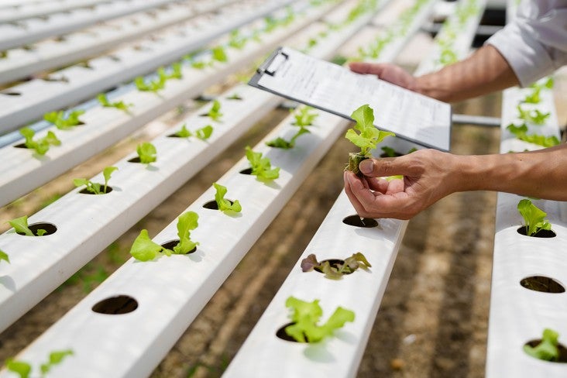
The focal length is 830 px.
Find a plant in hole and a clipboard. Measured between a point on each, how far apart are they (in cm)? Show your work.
Plant in hole: at (311, 321), depth: about 89.0 cm
Clipboard: at (355, 94), depth: about 130.0 cm
Offset in the image plane: about 30.2 cm
Depth offset = 130.0 - 89.0 = 41.0 cm
Straight-line distance = sqrt(offset in the image plane^2 + depth offset^2) = sqrt(30.2^2 + 41.0^2) = 50.9 cm
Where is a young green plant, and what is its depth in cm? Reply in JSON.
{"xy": [363, 136], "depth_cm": 108.2}
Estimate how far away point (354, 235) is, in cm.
109.7
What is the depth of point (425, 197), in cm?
108.7
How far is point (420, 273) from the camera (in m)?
1.556
